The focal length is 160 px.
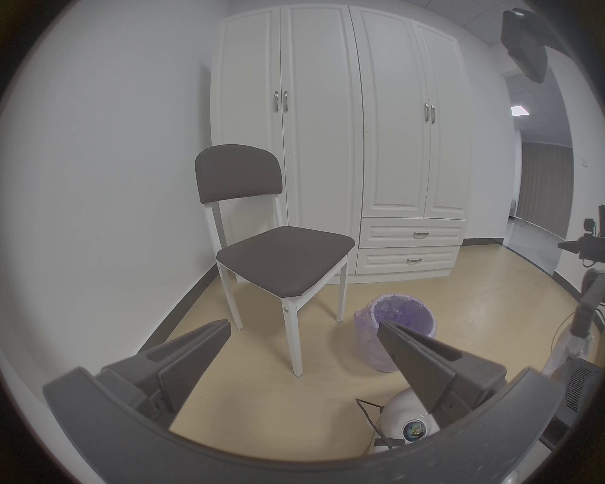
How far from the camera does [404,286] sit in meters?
0.949

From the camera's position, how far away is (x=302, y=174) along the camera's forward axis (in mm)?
784

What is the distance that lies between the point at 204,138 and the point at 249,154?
732 millimetres

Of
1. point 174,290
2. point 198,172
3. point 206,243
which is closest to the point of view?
point 198,172

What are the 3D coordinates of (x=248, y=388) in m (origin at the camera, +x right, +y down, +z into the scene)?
(-0.194, 0.524, 0.450)

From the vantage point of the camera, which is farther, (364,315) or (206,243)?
(206,243)

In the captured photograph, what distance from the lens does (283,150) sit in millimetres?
741

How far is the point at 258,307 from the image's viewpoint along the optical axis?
85.9 cm

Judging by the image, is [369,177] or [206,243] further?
[206,243]

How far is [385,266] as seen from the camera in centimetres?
96.1

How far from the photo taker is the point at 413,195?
0.782 m

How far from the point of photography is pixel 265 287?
362mm

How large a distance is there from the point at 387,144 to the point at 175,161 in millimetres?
1149

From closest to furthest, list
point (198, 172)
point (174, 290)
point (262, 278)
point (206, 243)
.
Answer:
point (262, 278) → point (198, 172) → point (174, 290) → point (206, 243)

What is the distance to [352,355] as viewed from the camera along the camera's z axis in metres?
0.567

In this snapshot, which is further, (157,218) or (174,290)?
(174,290)

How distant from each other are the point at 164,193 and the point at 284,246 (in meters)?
0.718

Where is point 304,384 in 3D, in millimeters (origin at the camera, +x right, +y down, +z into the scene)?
(7, 508, 469)

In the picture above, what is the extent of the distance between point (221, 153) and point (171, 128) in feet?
1.860

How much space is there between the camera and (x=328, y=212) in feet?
2.799

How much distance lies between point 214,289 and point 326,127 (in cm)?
117.2

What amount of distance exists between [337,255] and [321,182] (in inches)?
18.63

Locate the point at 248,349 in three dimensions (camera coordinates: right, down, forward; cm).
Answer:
(-23.5, 46.2, 61.2)
